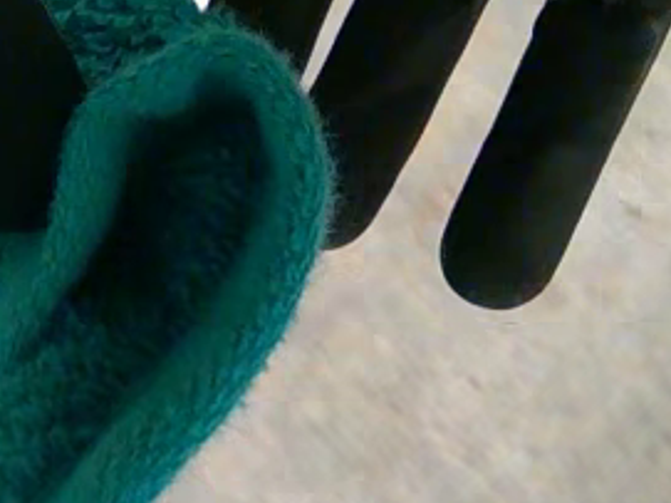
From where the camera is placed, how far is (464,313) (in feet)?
2.569

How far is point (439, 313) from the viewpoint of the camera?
2.599 feet

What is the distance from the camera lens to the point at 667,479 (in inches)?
26.85

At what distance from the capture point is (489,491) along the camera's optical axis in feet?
2.389

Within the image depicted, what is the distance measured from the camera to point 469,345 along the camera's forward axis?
0.772 m

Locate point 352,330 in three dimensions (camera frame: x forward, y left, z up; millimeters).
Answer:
(820, -12, -66)

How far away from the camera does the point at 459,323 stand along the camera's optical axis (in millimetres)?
782

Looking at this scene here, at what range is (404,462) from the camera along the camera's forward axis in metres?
0.762

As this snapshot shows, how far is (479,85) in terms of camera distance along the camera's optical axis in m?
0.845

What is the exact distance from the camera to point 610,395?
0.716m

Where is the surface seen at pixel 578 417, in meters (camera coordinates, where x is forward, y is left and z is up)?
(0.720, -0.169, -0.118)
